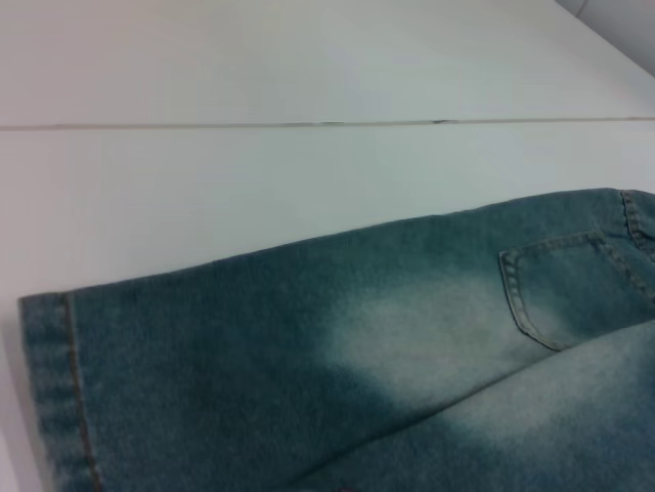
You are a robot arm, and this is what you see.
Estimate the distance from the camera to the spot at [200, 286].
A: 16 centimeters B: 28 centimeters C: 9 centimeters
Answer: B: 28 centimeters
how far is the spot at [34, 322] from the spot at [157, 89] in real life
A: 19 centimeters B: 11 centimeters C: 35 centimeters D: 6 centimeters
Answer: A: 19 centimeters
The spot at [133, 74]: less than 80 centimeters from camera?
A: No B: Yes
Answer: B: Yes
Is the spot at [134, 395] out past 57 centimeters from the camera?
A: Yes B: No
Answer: B: No
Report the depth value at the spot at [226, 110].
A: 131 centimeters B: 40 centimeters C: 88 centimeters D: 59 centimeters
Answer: B: 40 centimeters
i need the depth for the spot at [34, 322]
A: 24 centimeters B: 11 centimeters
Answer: A: 24 centimeters
